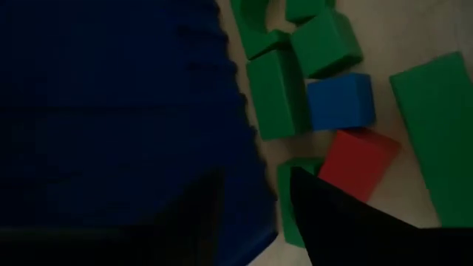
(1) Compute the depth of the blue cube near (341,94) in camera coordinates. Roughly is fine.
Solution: approx. 14 cm
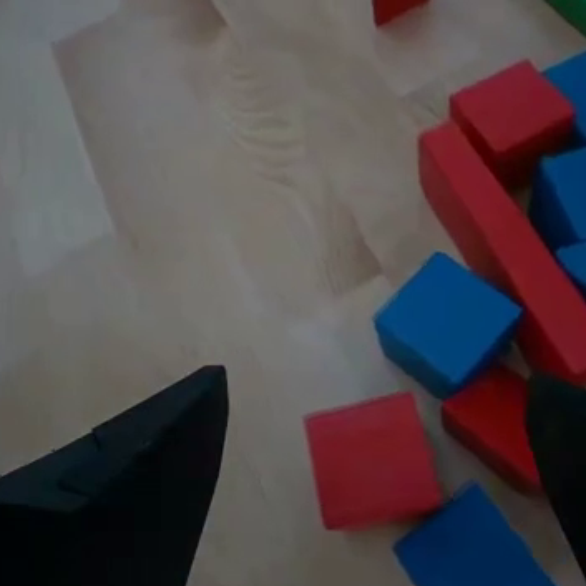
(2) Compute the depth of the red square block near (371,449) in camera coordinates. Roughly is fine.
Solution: approx. 14 cm
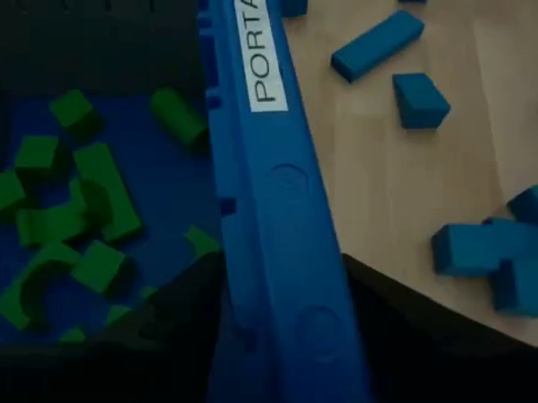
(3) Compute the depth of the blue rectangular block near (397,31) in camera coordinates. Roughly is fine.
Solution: approx. 31 cm
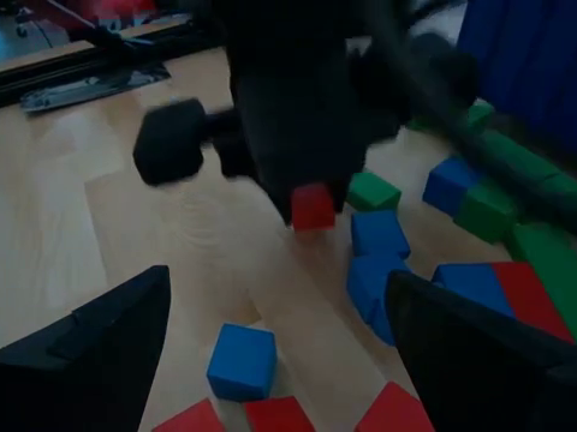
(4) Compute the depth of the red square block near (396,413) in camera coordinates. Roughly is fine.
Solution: approx. 17 cm
